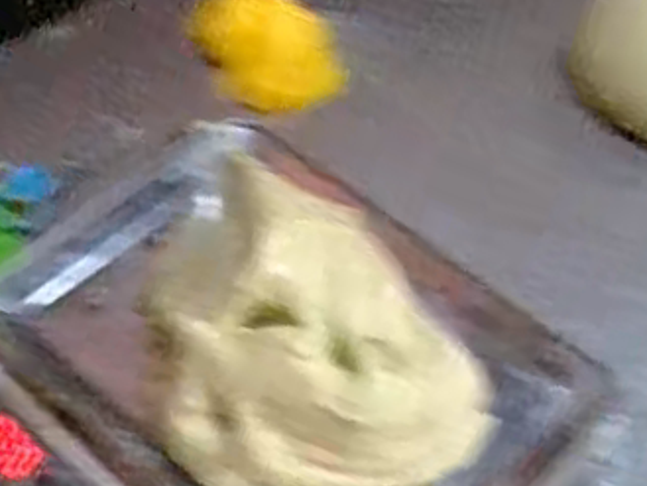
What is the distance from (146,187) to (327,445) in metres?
0.235

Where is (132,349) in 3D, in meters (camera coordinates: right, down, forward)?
(-0.107, 0.059, 0.664)

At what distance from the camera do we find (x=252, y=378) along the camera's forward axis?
0.626 m

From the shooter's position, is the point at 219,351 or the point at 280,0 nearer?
the point at 219,351

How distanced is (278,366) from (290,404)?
0.020 meters

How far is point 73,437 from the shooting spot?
65.7 centimetres

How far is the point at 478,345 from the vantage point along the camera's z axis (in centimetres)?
69.1

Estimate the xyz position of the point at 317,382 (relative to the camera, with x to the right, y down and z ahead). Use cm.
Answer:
(-0.3, 7.3, 62.7)

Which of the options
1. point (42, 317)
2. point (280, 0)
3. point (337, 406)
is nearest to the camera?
point (337, 406)

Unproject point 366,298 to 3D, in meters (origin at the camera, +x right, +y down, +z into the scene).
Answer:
(0.023, 0.030, 0.649)

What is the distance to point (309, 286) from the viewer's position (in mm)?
645

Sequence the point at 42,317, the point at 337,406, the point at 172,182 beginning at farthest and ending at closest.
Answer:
1. the point at 172,182
2. the point at 42,317
3. the point at 337,406

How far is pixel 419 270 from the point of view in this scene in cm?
70.1

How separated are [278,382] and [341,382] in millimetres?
33

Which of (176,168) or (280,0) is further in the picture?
(280,0)

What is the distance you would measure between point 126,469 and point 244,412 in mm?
76

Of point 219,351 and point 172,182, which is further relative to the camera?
point 172,182

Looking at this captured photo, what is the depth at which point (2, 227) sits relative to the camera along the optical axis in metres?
0.817

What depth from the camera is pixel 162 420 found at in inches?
25.04

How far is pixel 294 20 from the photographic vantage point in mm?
1026

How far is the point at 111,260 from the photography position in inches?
28.99

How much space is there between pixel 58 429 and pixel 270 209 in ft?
0.564

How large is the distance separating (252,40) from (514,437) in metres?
0.485
